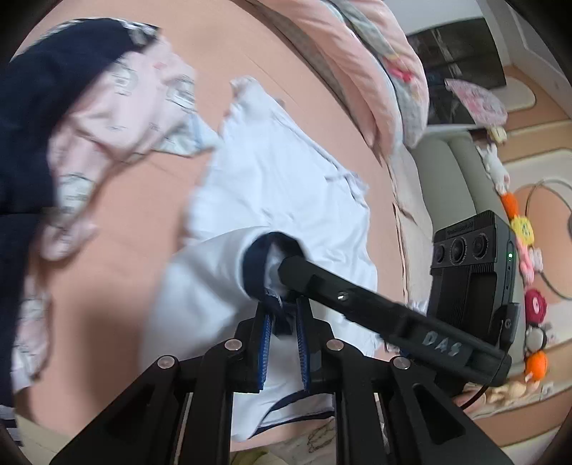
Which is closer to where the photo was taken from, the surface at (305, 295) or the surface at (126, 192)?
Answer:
the surface at (305, 295)
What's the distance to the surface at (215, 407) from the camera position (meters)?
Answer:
0.045 m
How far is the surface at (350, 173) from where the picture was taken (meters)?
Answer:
0.427 m
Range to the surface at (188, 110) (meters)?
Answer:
0.168 m
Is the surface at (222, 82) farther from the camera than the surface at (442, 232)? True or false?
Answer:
true
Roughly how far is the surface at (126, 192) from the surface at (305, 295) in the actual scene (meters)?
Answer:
0.158 m
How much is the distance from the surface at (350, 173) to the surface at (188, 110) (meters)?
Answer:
0.349 m
